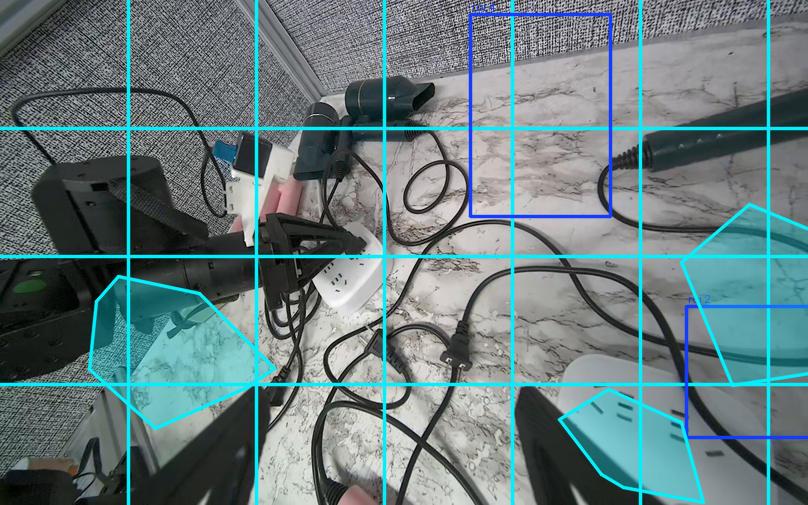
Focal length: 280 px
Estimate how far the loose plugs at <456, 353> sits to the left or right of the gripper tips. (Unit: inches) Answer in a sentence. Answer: The horizontal offset in the image from the tool tip to the loose plugs at <456, 353> is 2 in right.
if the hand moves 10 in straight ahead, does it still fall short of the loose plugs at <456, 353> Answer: Nope.
